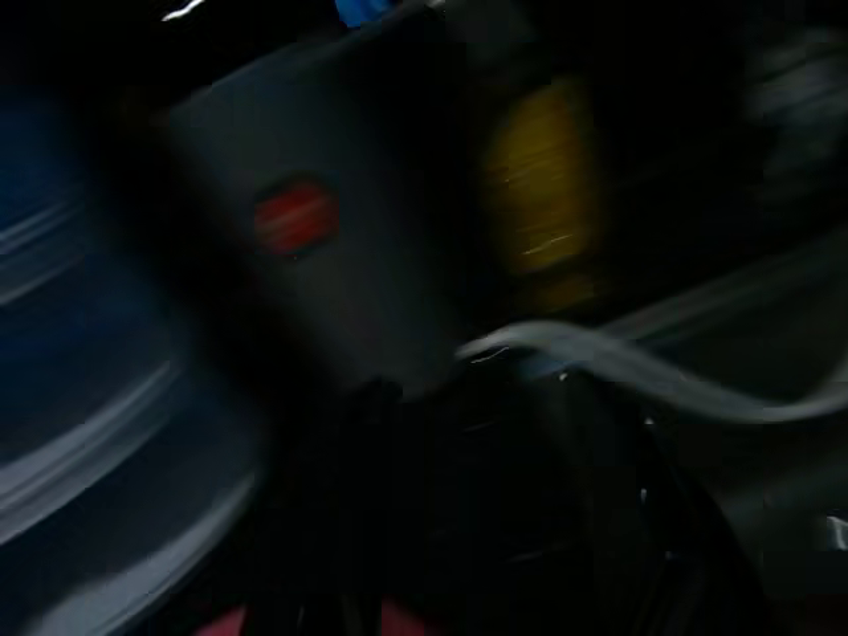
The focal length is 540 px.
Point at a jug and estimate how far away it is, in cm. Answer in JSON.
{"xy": [330, 225], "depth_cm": 31.6}
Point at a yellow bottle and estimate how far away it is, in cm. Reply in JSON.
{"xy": [545, 187], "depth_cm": 39.3}
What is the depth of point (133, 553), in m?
0.314
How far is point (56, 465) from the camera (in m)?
0.275
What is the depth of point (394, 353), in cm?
36.7
